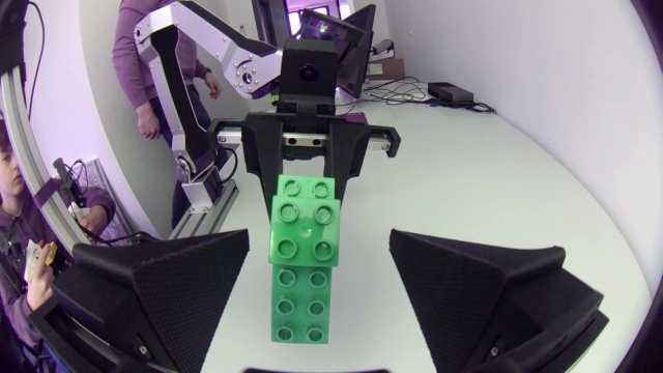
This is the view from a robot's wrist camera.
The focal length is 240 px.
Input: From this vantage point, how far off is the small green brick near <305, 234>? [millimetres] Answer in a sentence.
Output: The depth is 112 mm.
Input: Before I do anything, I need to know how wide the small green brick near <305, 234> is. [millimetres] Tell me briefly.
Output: Something like 33 mm.
